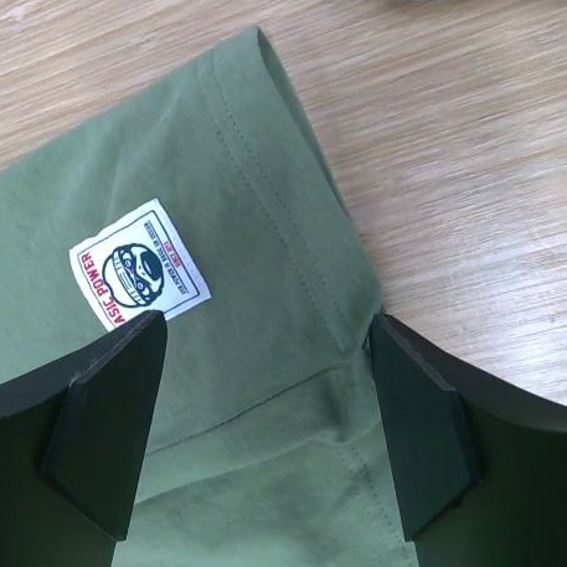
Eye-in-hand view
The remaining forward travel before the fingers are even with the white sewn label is 2.7 centimetres.
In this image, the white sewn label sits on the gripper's left.
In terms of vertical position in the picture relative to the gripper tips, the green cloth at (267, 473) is further down.
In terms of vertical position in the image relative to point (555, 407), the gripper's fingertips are further up.
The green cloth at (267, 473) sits 6.3 centimetres from the gripper's fingertips.
